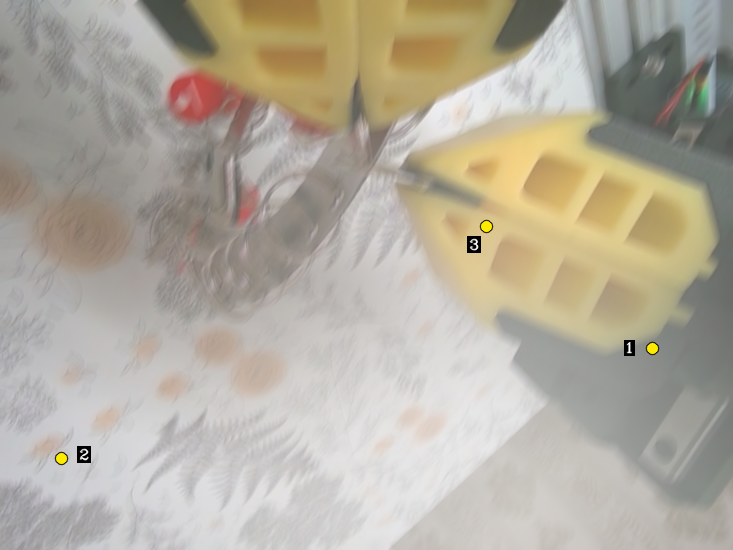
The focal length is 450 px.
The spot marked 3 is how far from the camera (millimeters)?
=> 97
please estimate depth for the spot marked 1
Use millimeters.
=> 98
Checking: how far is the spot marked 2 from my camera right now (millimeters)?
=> 279
